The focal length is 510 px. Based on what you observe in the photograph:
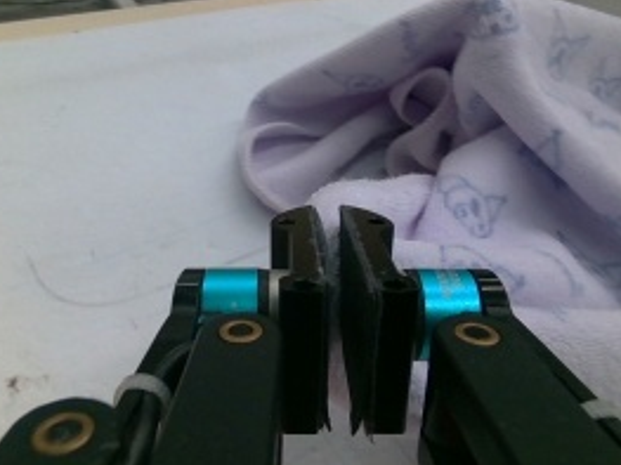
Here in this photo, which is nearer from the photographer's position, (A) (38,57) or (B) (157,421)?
(B) (157,421)

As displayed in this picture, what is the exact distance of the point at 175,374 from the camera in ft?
0.233

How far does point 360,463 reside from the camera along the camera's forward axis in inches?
6.31

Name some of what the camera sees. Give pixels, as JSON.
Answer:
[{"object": "lilac cat-print fleece towel", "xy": [532, 156]}]

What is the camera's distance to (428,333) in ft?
0.267

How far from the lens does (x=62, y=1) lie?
182.4cm

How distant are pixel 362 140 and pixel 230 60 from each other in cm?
13.2

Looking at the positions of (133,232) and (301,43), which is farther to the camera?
(301,43)

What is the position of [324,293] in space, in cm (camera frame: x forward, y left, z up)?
(8.0, -0.2, -0.9)

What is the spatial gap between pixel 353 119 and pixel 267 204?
0.066m

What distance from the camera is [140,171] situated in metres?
0.242

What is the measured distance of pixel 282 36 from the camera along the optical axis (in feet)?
1.215

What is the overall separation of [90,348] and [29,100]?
0.169 metres

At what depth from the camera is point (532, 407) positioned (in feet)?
0.191

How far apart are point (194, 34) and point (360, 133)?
0.570 ft

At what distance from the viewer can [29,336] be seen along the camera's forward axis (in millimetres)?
171

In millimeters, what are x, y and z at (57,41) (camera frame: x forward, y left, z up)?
(321, 165, 125)

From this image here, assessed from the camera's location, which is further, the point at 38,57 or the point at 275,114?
the point at 38,57
